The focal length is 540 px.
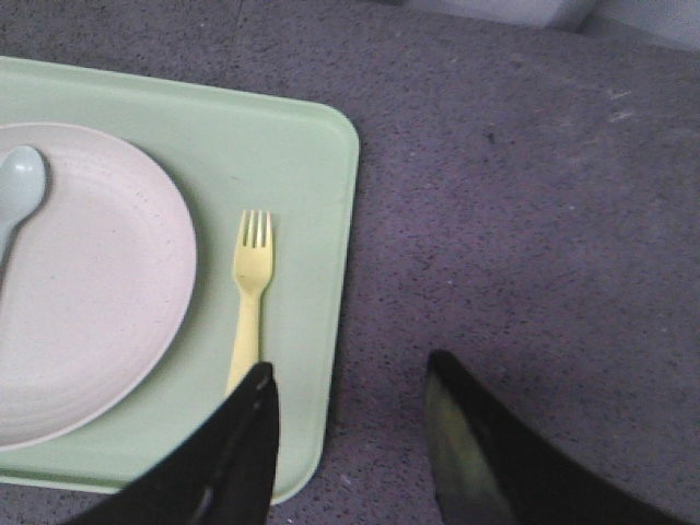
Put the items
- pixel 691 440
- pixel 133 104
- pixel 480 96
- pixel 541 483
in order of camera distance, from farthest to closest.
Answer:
pixel 480 96 → pixel 133 104 → pixel 691 440 → pixel 541 483

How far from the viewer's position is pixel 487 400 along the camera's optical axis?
0.300 feet

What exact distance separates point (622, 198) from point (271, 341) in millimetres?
278

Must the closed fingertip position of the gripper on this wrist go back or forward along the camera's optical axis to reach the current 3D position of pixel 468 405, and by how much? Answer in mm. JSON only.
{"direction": "back", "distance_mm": 27}

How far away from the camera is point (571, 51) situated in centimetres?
45.0

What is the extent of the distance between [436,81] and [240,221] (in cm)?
19.2

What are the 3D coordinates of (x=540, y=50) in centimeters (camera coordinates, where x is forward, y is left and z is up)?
(44.7, -16.0, 16.4)

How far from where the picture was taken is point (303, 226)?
36.6 centimetres

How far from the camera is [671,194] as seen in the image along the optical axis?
16.14 inches

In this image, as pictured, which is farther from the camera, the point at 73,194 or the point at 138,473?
the point at 73,194

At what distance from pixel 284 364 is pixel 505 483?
0.27 m

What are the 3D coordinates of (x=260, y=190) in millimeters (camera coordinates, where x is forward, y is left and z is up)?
(373, 59, 41)

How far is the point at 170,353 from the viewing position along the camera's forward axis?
329 mm

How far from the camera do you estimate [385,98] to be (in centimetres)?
41.3

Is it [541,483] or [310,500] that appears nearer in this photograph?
[541,483]

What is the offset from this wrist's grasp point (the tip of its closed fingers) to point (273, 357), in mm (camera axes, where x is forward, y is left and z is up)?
(216, 48, -34)

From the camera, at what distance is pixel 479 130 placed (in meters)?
0.41

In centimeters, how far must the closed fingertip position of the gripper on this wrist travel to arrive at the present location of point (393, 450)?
22.5

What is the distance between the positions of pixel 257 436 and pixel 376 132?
13.17 inches

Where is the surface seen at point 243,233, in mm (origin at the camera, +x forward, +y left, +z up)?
(359, 69, 11)

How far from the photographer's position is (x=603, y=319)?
367mm

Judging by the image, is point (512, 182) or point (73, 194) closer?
point (73, 194)

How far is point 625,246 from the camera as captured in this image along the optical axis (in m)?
0.39

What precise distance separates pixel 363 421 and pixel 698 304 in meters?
0.25

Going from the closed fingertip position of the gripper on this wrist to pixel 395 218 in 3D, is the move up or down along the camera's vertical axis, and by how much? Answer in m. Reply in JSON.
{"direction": "up", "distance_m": 0.054}

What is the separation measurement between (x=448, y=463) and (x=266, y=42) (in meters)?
0.39

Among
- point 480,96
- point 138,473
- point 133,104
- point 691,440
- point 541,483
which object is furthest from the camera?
point 480,96
